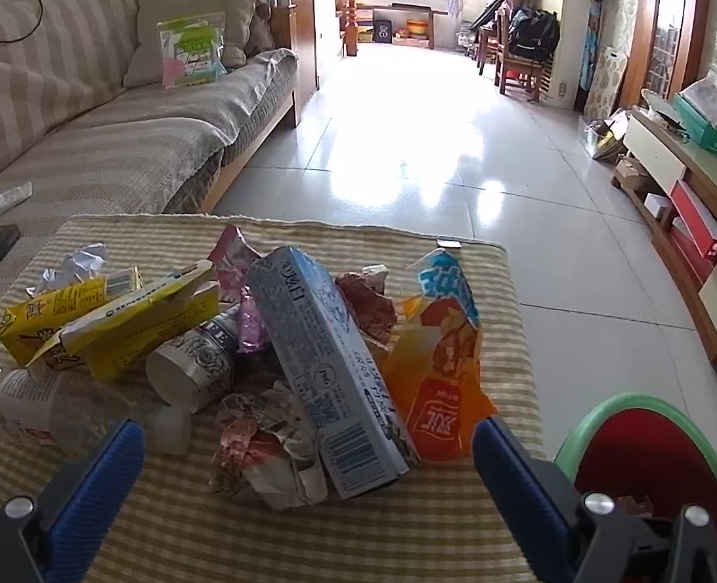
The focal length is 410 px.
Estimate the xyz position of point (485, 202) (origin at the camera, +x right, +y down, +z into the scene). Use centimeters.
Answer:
(46.0, -31.9, 137.9)

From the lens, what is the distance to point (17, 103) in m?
0.71

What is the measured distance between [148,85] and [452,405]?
1496 millimetres

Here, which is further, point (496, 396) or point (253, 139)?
point (253, 139)

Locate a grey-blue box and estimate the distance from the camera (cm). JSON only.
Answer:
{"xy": [332, 374], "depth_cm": 21.2}

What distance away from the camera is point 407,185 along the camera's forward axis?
142.4cm

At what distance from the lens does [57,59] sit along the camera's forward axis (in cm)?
82.1

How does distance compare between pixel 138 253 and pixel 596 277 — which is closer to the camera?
pixel 138 253

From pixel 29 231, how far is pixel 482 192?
1.39 m

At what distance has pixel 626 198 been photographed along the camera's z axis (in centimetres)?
154.4

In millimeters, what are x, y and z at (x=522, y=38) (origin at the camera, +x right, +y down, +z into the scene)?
(1193, -1740, 2239)

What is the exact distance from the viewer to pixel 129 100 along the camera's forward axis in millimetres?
1068

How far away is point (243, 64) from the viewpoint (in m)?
1.26

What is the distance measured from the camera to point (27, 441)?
0.19 meters

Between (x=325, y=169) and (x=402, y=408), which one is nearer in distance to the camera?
(x=402, y=408)

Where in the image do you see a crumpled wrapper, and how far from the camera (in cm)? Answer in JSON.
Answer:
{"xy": [270, 453], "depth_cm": 18.4}

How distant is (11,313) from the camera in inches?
9.39

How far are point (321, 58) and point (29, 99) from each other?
6.256 ft

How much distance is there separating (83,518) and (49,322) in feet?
0.82
